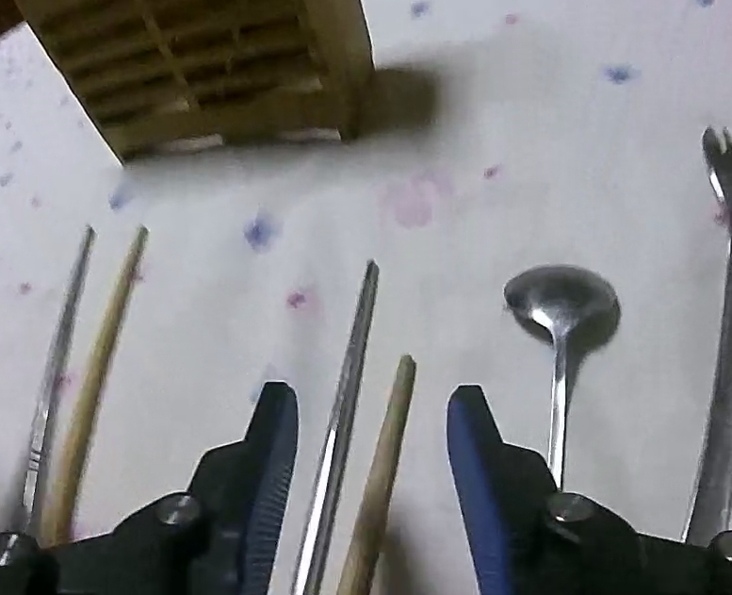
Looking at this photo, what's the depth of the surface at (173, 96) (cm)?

25.4 cm.

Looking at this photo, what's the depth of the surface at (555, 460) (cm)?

14.6 cm.

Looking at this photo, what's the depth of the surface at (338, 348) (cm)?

18.9 cm.

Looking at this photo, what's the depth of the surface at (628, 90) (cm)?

22.4 cm.

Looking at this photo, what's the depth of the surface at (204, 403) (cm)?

18.9 cm.

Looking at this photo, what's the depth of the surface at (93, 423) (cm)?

19.6 cm.

